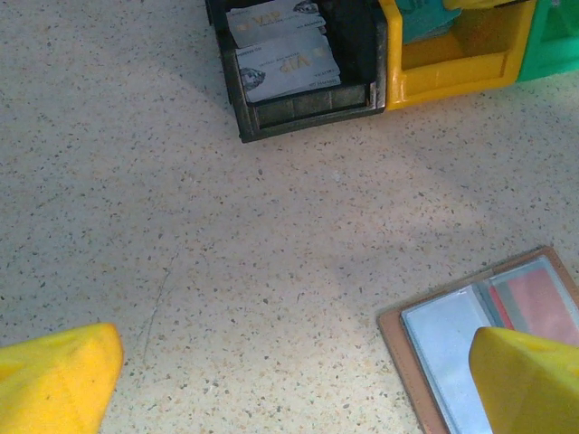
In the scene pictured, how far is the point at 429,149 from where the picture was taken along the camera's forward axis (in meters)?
0.310

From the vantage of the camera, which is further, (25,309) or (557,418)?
(25,309)

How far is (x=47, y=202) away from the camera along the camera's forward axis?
0.920ft

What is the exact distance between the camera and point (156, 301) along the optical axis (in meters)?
0.262

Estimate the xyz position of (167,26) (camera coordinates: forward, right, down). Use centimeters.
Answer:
(33.6, -11.7, -18.3)

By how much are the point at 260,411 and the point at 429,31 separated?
0.360 meters

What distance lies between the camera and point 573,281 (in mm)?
277

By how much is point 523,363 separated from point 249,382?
211 mm

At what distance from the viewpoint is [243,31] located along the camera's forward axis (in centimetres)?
32.5

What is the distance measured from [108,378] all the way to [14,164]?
28.3 centimetres

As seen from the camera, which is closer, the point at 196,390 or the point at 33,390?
the point at 33,390

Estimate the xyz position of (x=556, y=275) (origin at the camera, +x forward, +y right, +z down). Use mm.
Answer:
(274, 210, 46)

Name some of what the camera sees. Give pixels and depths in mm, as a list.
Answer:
- reddish credit card [538,304]: 264 mm

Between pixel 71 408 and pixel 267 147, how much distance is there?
25.1cm

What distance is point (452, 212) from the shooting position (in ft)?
0.962

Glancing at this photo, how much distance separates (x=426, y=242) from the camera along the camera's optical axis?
28.5cm

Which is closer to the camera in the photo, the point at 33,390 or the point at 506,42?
the point at 33,390

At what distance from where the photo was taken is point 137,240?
0.901 feet
